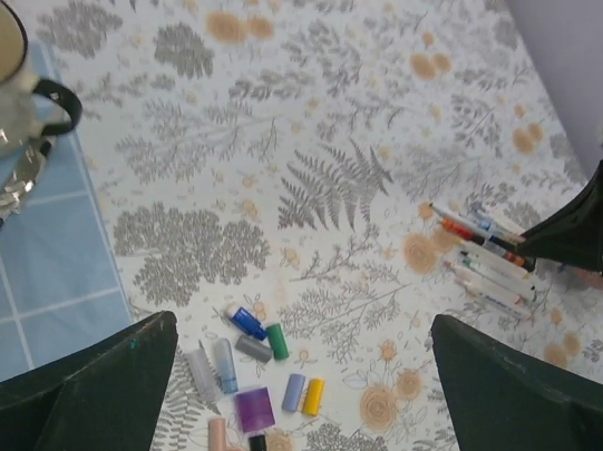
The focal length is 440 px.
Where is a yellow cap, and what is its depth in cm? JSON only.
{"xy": [312, 401], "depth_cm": 37.2}
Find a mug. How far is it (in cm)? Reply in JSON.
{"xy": [0, 82], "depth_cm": 26.2}
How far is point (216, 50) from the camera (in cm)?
43.9
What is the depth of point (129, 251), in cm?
35.0
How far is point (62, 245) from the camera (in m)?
0.329
